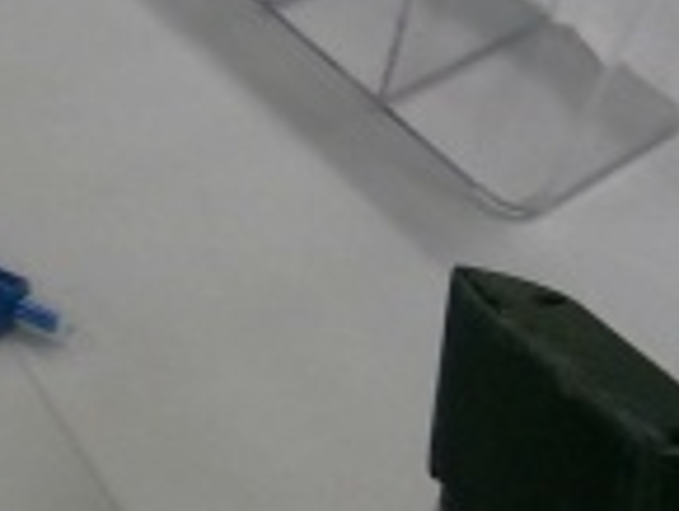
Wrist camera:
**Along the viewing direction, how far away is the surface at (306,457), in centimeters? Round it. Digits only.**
19

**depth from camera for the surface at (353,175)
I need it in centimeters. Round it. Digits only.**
23

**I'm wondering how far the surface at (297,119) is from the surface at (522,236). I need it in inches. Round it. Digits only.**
2

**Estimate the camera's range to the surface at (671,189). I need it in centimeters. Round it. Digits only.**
24

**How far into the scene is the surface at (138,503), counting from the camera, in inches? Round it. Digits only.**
7

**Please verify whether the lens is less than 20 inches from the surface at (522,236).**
yes

